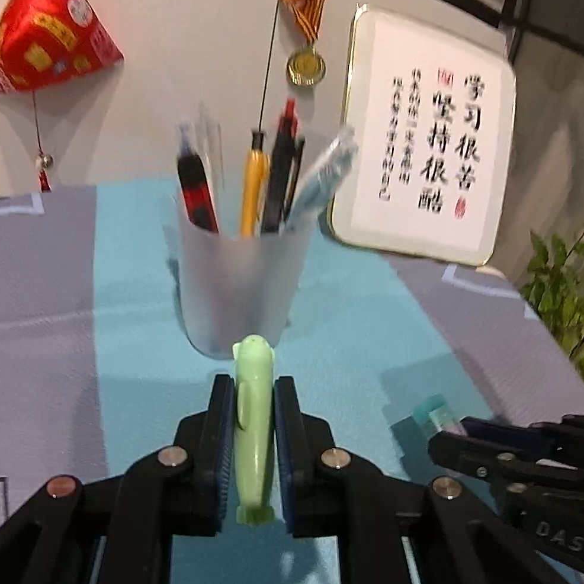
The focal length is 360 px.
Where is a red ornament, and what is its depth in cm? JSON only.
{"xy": [50, 28], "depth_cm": 27.1}
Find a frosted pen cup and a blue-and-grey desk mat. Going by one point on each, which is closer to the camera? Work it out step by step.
Frosted pen cup: pixel (239, 282), depth: about 18.2 cm
Blue-and-grey desk mat: pixel (20, 324), depth: about 21.7 cm
Compare the depths: 18.2 < 21.7
Closer to the camera: frosted pen cup
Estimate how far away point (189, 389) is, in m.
0.209
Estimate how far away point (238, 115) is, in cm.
54.9
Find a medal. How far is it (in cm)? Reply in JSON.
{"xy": [307, 66], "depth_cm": 49.7}
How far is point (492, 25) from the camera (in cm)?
49.4
